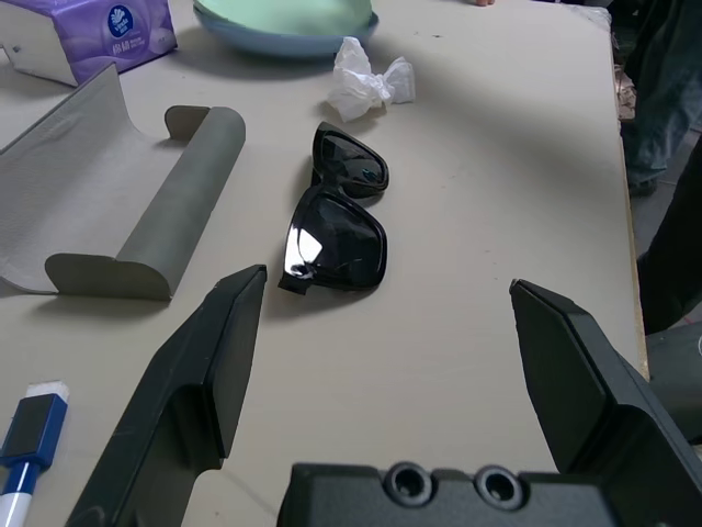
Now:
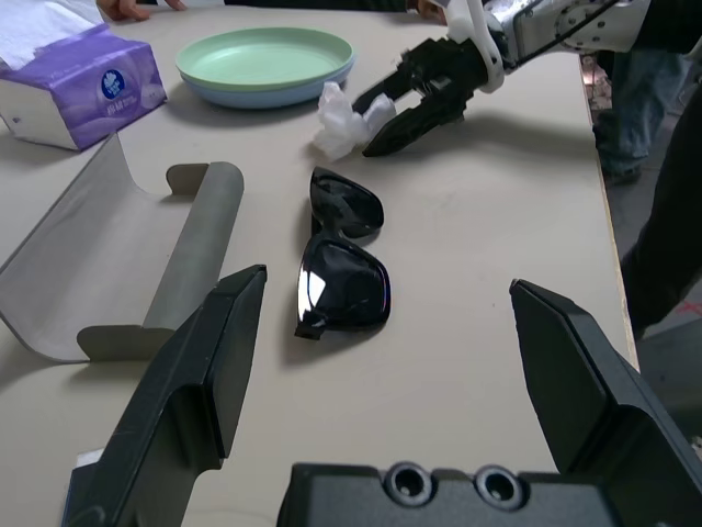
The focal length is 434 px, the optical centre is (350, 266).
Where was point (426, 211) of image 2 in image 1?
[434, 179]
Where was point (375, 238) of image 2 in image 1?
[377, 201]
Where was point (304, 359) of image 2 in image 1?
[288, 313]
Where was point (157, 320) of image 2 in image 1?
[132, 254]
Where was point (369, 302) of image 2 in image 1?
[362, 262]
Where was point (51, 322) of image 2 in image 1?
[21, 248]
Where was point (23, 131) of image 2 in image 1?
[23, 62]
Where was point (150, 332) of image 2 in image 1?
[124, 265]
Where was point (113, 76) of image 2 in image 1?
[121, 12]
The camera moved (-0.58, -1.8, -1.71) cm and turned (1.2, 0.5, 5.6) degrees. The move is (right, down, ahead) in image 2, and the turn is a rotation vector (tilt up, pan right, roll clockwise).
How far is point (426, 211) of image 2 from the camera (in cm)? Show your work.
Match in image 1: (434, 179)
Lens distortion: small
Corrected for the turn = (434, 179) rotated by (-1.2, -0.5, -5.6) degrees = (421, 181)
Parallax in y = 181 - 211 = -30 px
Pixels from centre = 181 - 266 = -85 px
Depth = (focal length * move down - pixels from centre * move ahead) / parallax = (434 * (-1.8) - (-85) * (-1.71)) / (-30) = (-781.2 - 145.35) / (-30) = -926.55 / (-30) = 30.9 cm
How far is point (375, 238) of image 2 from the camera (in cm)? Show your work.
Match in image 1: (377, 201)
Lens distortion: small
Corrected for the turn = (377, 201) rotated by (-1.2, -0.5, -5.6) degrees = (367, 208)
Parallax in y = 208 - 238 = -30 px
Pixels from centre = 208 - 266 = -58 px
Depth = (focal length * move down - pixels from centre * move ahead) / parallax = (434 * (-1.8) - (-58) * (-1.71)) / (-30) = (-781.2 - 99.18) / (-30) = -880.38 / (-30) = 29.3 cm
